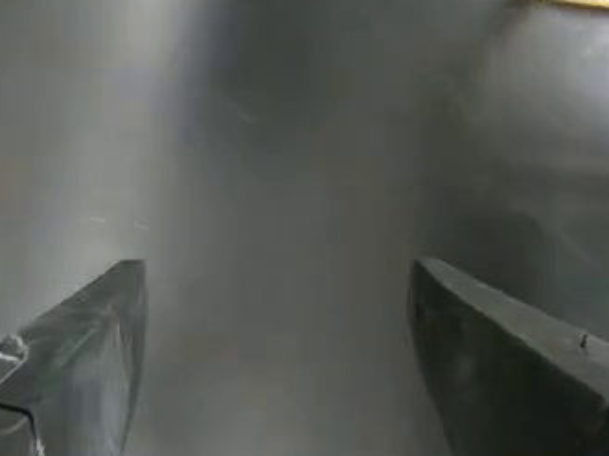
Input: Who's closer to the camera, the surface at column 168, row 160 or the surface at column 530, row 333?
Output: surface at column 530, row 333
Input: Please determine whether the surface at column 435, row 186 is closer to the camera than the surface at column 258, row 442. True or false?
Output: False
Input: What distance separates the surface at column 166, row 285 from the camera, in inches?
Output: 11.3
